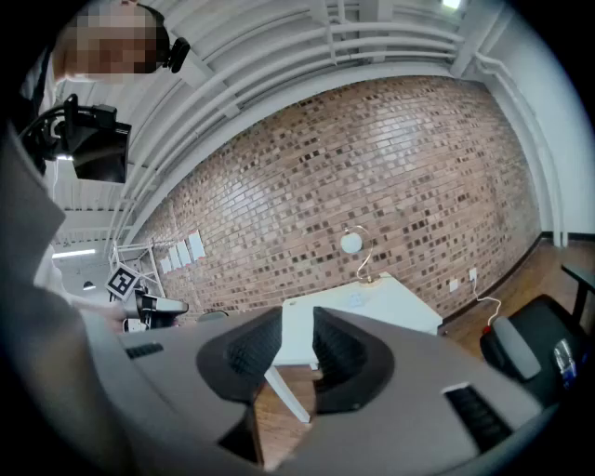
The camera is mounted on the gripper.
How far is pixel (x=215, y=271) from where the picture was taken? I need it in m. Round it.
Around 1.32m.
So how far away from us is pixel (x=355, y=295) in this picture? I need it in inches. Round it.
30in or so.
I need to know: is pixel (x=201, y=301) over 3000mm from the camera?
No.
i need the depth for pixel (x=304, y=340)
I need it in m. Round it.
Roughly 0.55m from the viewpoint.
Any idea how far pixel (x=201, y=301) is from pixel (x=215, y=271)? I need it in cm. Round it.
About 53cm.
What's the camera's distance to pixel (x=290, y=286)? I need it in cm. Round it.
Around 113cm.
